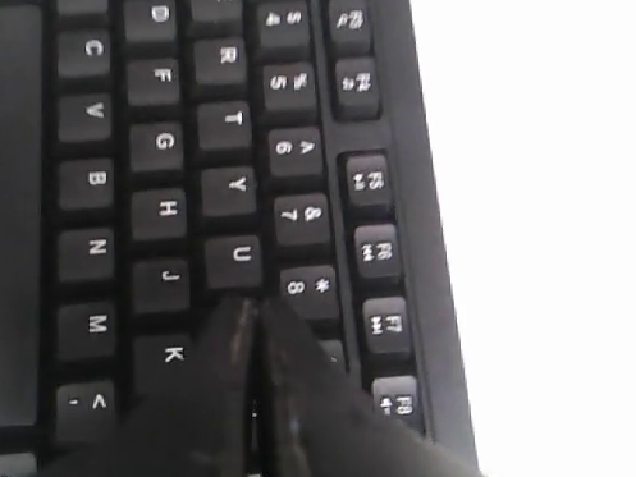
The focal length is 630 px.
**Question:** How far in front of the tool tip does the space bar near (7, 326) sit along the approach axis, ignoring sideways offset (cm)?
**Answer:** 3.9 centimetres

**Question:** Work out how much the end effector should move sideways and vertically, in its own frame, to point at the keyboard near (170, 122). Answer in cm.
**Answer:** 2.2 centimetres to the left, 3.3 centimetres up

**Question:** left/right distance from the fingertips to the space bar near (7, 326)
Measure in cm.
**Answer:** 6.2 centimetres to the left

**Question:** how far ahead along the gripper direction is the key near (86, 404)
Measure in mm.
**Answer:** 27 millimetres

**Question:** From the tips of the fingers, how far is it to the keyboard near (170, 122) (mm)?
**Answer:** 81 millimetres

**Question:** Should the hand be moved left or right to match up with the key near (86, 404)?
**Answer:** left

